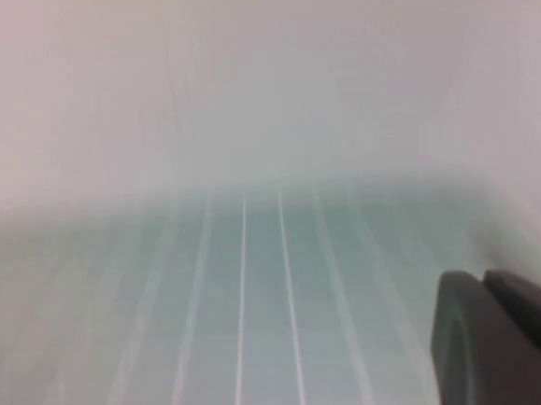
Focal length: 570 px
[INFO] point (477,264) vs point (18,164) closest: point (477,264)
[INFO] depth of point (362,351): 47 cm
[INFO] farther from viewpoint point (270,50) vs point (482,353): point (270,50)
